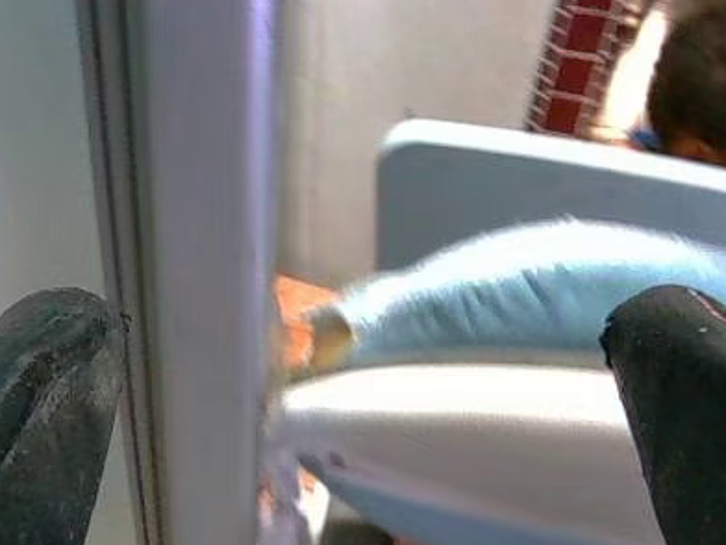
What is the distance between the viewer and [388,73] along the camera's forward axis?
0.940 meters

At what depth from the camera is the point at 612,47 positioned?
2.869 feet

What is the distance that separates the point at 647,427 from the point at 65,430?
6.8 cm

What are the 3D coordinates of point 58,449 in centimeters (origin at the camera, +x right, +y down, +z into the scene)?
(-3.1, 1.8, 7.3)

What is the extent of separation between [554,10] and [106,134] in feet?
2.731

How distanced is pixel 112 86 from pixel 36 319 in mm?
51

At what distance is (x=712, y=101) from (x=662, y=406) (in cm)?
74.3

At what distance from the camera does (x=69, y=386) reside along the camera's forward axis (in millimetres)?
77

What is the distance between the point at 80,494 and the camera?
0.264ft

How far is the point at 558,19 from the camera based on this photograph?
34.18 inches

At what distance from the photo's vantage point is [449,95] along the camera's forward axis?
3.091ft

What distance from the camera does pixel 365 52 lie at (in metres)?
0.933

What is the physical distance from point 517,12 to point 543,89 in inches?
3.82

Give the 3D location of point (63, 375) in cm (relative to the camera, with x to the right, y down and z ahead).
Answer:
(-3.1, 1.1, 7.6)

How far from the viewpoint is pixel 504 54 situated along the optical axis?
2.963ft

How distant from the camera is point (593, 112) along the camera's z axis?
0.921m

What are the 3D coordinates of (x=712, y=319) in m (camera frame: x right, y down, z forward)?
(0.040, 0.006, 0.089)
